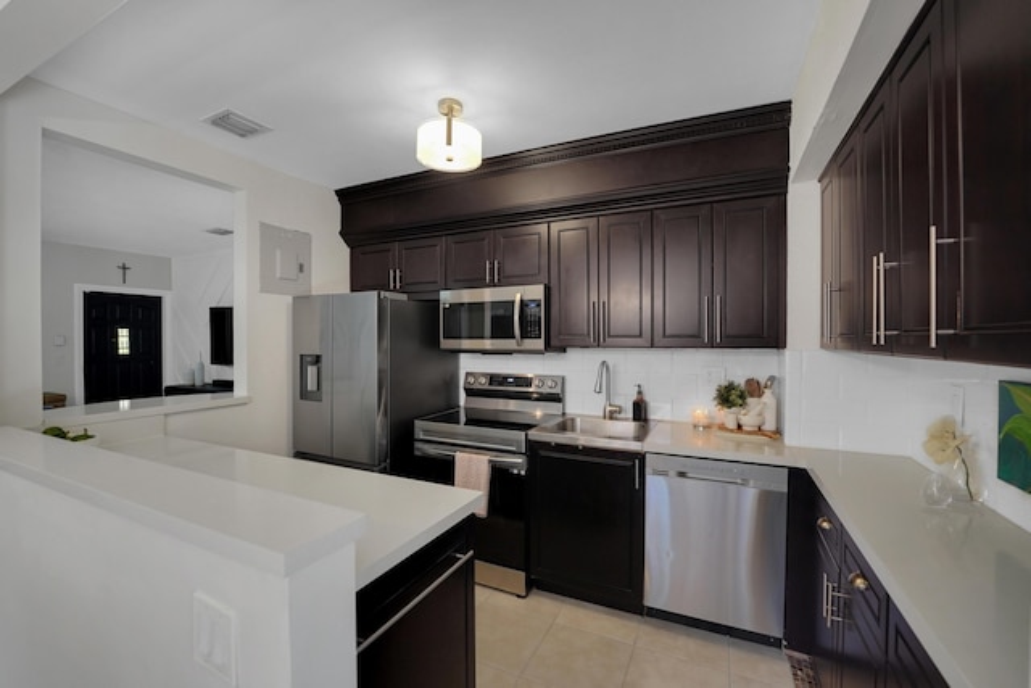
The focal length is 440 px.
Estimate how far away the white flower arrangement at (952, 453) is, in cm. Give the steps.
Opposite edges: (923, 442), (974, 495)
Actual size ≈ 24.8 cm
Size in pixels = √((974 − 923)² + (495 − 442)²) = 74 px
Distance = focal length × actual size ÷ size in pixels = 440 × 24.8 ÷ 74 = 147.5 cm
